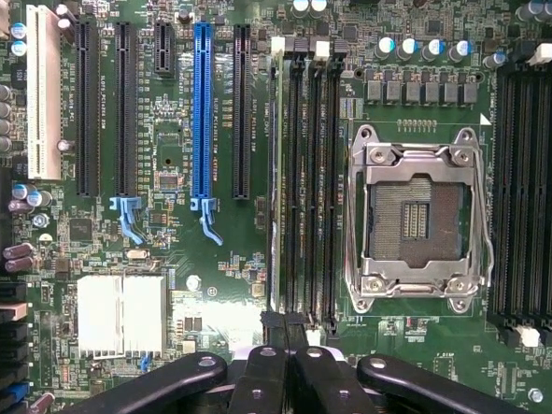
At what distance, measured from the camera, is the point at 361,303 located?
0.204m

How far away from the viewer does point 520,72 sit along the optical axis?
0.197 meters

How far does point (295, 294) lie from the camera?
202 mm

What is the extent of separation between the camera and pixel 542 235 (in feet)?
0.679

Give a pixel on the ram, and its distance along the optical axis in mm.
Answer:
(276,178), 192 mm

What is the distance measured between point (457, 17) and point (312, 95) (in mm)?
91

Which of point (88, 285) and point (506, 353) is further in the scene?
point (506, 353)

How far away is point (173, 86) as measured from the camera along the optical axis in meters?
0.197

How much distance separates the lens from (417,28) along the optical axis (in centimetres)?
20.2

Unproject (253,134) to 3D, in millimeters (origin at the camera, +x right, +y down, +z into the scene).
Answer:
(-12, -39, 199)

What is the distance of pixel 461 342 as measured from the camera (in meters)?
0.209

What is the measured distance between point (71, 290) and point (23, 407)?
70mm

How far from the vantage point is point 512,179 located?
0.678 feet

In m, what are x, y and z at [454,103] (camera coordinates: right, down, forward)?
(0.096, -0.056, 0.200)

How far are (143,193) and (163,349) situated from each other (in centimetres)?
8.6

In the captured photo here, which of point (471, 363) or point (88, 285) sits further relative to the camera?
point (471, 363)

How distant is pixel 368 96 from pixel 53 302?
204 millimetres
